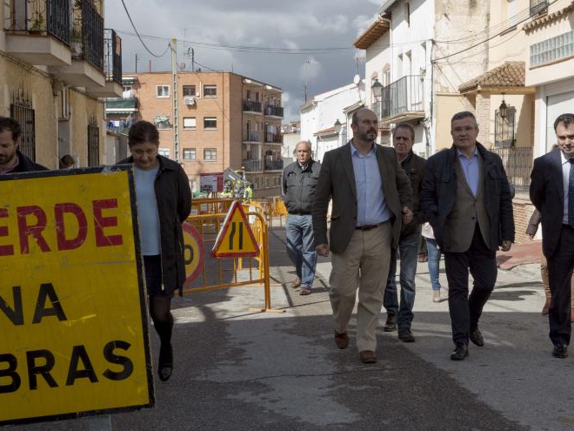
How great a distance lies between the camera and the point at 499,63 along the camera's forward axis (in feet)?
86.2

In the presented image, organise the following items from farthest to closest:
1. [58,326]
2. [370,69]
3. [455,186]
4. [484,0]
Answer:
[370,69]
[484,0]
[455,186]
[58,326]

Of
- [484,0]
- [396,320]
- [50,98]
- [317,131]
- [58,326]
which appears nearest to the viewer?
[58,326]

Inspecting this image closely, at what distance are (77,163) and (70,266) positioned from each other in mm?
16531

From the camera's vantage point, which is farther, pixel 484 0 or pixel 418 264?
pixel 484 0

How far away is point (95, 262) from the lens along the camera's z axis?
12.7ft

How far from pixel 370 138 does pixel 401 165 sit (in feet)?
4.51

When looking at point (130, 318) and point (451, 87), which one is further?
point (451, 87)

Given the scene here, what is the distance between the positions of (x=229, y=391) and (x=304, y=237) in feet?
17.8

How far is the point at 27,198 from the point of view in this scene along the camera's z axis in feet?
12.6

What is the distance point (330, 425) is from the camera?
16.3ft

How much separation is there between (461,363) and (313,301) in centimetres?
393

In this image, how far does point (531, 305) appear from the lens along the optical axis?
33.3 ft

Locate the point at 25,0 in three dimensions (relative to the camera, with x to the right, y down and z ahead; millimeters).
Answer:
(-4554, -3744, 14787)

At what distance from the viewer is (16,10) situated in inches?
583

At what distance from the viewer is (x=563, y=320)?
6698 mm

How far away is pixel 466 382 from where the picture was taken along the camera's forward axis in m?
5.95

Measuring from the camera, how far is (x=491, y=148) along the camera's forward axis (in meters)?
24.8

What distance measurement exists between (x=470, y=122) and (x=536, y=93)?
49.1ft

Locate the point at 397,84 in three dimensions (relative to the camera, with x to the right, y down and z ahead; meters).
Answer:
(4.51, -5.34, 34.58)

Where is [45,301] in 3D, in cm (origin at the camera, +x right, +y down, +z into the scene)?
(-109, 39, 384)

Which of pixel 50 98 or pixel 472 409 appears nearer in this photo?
pixel 472 409

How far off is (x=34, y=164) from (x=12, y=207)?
1992 millimetres
